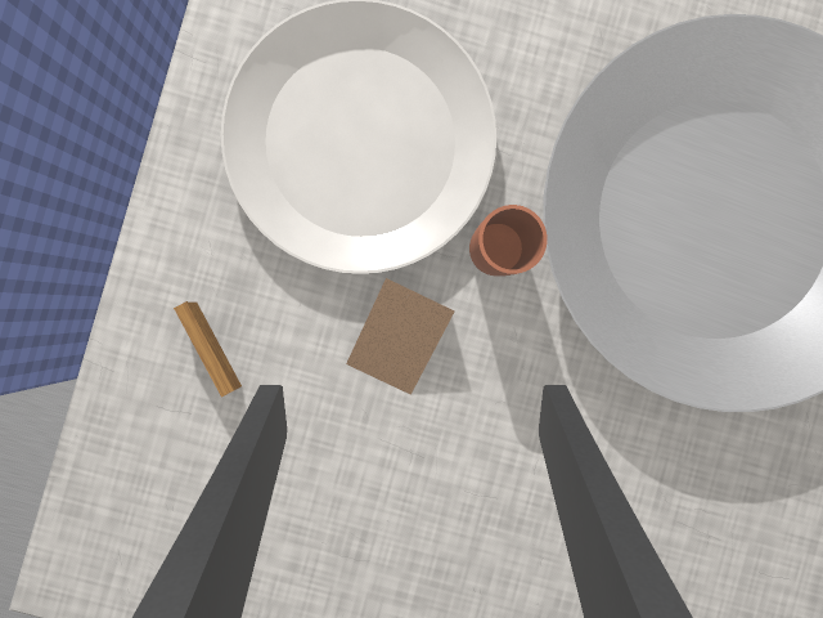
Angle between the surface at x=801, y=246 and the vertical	90 degrees
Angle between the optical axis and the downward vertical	2 degrees
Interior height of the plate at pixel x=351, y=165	14 millimetres
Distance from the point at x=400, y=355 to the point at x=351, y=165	132 millimetres
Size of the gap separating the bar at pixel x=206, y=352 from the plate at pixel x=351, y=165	64 millimetres
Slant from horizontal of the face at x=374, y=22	30 degrees
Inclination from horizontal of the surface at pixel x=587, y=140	32 degrees
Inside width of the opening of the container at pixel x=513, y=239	36 millimetres
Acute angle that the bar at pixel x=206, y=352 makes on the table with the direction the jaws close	62 degrees
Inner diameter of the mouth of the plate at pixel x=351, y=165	176 millimetres
